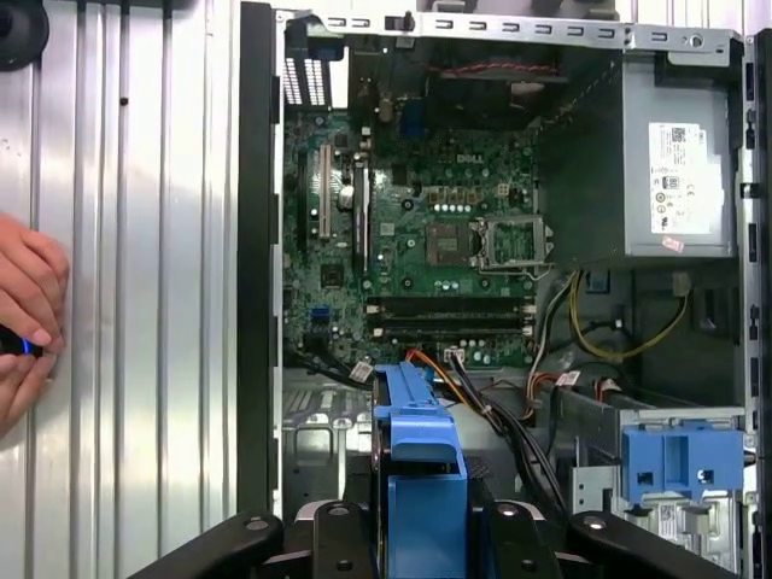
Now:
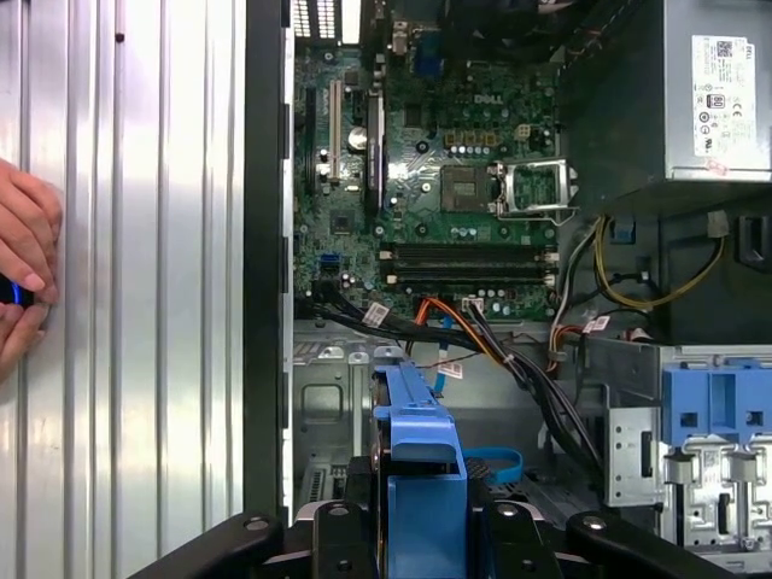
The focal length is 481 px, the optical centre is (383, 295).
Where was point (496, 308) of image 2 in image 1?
[477, 357]
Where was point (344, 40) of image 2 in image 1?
[334, 105]
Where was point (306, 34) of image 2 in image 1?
[298, 101]
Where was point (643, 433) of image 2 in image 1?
[604, 490]
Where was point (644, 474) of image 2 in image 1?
hidden
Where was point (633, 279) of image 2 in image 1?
[608, 326]
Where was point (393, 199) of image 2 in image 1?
[380, 255]
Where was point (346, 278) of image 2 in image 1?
[336, 330]
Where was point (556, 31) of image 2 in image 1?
[530, 107]
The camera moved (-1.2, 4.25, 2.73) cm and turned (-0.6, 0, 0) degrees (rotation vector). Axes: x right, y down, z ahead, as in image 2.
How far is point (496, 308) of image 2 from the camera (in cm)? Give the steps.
Match in image 1: (477, 357)
Lens distortion: small
With the camera's turn undone = (477, 357) rotated by (0.6, 0, 0) degrees = (477, 352)
Shift in y = 352 - 308 = 44 px
Pixels from centre = 352 - 295 = 57 px
Depth = (focal length * move down - pixels from centre * move ahead) / shift = (481 * 4.25 - 57 * 2.73) / 44 = (2044.25 - 155.61) / 44 = 1888.64 / 44 = 42.9 cm
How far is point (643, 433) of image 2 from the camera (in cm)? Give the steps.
Match in image 1: (604, 490)
Lens distortion: small
With the camera's turn undone = (604, 490) rotated by (0.6, 0, 0) degrees = (603, 484)
Shift in y = 484 - 433 = 51 px
Pixels from centre = 484 - 295 = 189 px
Depth = (focal length * move down - pixels from centre * move ahead) / shift = (481 * 4.25 - 189 * 2.73) / 51 = (2044.25 - 515.97) / 51 = 1528.28 / 51 = 30.0 cm
